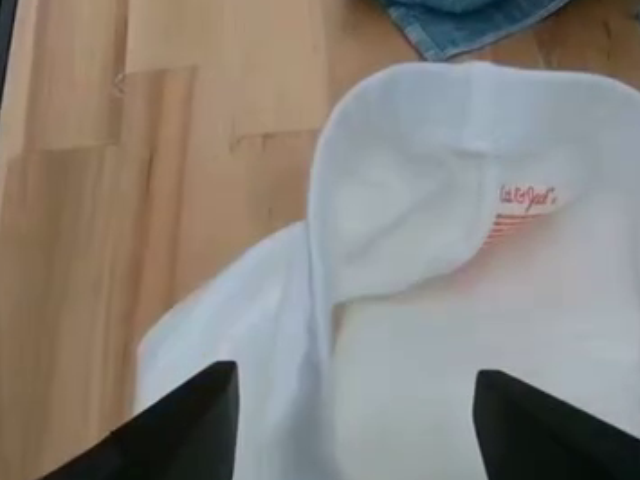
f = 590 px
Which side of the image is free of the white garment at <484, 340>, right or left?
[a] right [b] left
b
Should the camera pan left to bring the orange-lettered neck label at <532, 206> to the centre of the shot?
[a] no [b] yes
a
